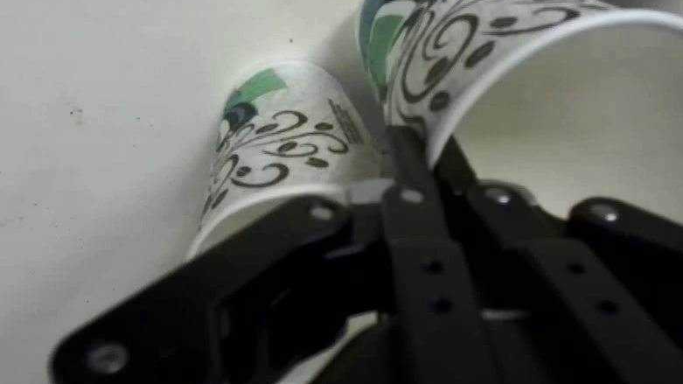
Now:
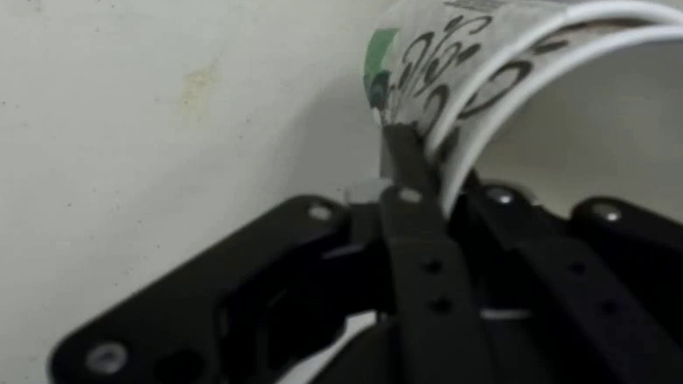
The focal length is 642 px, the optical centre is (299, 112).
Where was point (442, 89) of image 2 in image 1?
moved
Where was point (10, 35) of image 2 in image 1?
[48, 146]
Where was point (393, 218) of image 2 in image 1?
on the gripper
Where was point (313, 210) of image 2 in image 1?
on the gripper
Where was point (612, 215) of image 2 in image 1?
on the gripper
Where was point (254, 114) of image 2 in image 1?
hidden
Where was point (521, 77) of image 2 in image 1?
moved
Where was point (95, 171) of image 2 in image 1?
[116, 274]
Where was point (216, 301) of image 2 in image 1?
on the gripper
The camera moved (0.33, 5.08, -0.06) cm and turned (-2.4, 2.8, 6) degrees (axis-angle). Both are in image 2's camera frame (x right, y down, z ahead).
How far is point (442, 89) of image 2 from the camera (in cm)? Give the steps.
Match in image 1: it moved, so can't triangulate
Depth by eye ≈ 16.0 cm
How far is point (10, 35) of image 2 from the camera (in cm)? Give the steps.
Match in image 1: (48, 146)
Lens distortion: small
Without the rotation = (48, 146) rotated by (2.4, -2.8, -6) degrees = (15, 148)
Disparity in y = 148 − 35 = 113 px
Pixels from centre = 148 − 112 = 36 px
Depth = (focal length × move down − pixels from centre × move ahead) ÷ disparity = (642 × 5.08 − 36 × (-0.06)) ÷ 113 = (3261.36 − (-2.16)) ÷ 113 = 3263.52 ÷ 113 = 28.9 cm
